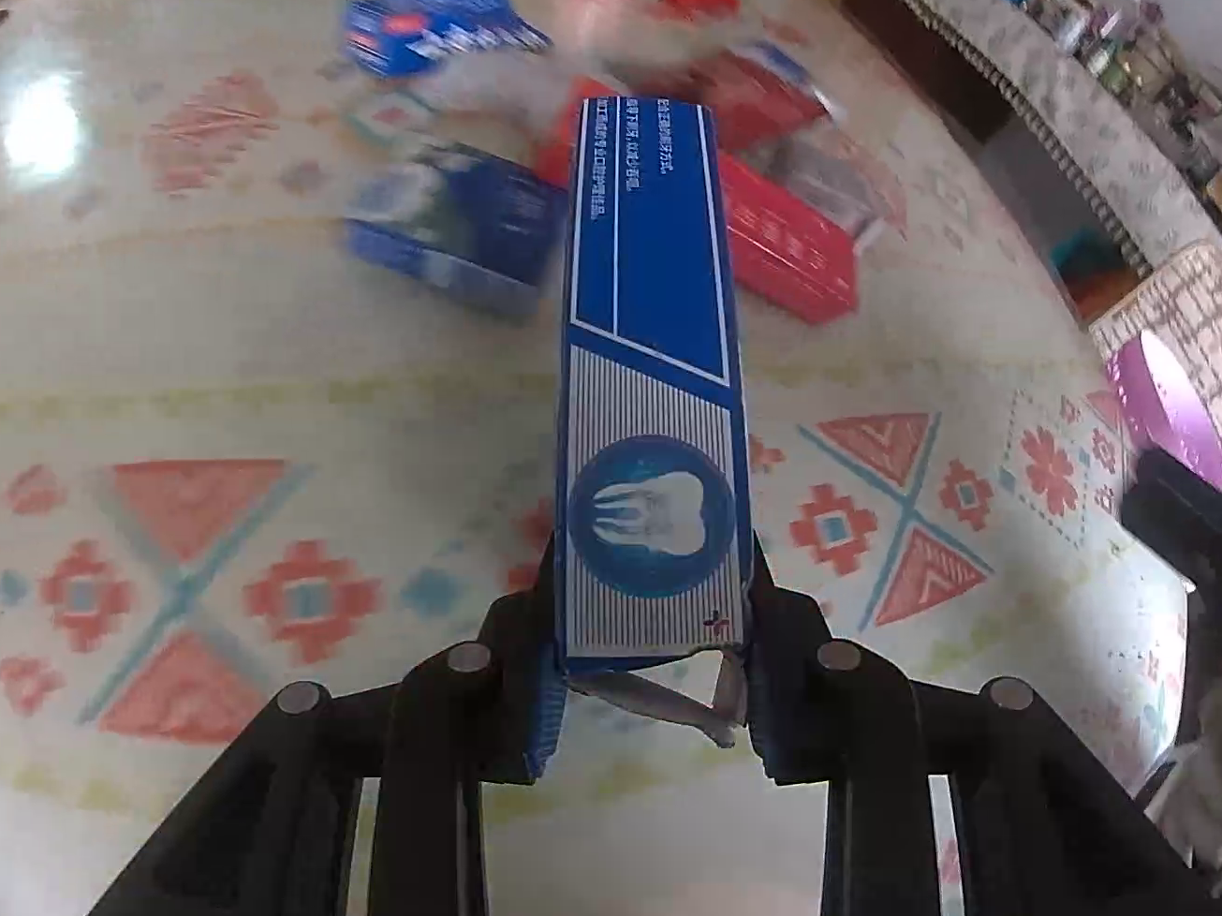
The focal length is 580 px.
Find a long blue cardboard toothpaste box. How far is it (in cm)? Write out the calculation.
Position in the image: (650, 375)
Edges: (557, 417), (745, 425)
Size in the image = √((745 − 557)² + (425 − 417)²) = 188 px
True size ≈ 3.2 cm
Depth = focal length × true size / size in the image = 580 × 3.2 / 188 = 9.9 cm
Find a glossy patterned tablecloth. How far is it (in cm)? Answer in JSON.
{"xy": [285, 375], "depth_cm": 15.2}
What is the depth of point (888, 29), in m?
1.265
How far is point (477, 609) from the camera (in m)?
0.142
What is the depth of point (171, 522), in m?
0.118
